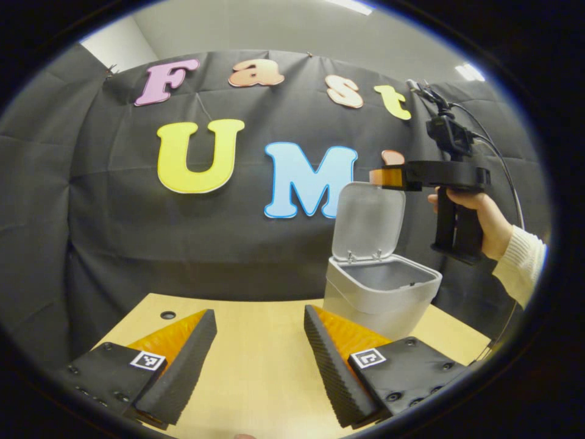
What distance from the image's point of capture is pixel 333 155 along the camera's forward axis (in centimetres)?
72.9

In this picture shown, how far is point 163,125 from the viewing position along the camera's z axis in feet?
1.914

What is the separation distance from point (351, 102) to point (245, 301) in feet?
3.666

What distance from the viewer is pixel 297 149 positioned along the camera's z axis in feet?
2.321

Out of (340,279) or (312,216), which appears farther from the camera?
(312,216)

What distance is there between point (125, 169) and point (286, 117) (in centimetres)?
70.7

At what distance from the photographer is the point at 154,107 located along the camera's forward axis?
555 millimetres

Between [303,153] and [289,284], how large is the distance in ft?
1.954

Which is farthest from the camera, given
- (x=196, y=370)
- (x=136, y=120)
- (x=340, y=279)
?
(x=136, y=120)

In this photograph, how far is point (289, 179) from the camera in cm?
71.3

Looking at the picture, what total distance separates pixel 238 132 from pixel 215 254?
1.818ft

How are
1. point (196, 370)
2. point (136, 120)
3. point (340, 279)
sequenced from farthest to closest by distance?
point (136, 120) > point (340, 279) > point (196, 370)

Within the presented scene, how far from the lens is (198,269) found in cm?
68.5

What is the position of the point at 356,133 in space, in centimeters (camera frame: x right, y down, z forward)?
(29.2, -42.1, 74.5)

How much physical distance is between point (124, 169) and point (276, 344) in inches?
36.40

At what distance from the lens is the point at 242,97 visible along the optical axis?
0.661 metres

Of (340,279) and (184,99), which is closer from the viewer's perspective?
(340,279)

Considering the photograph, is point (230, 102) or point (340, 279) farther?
point (230, 102)

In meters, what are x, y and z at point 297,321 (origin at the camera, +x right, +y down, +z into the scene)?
(0.034, 0.406, 0.609)

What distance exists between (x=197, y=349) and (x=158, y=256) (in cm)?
74.5

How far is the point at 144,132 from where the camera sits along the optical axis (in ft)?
1.833

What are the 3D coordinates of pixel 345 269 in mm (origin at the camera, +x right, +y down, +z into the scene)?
(135, 139, 461)

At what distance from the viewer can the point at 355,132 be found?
74.5cm
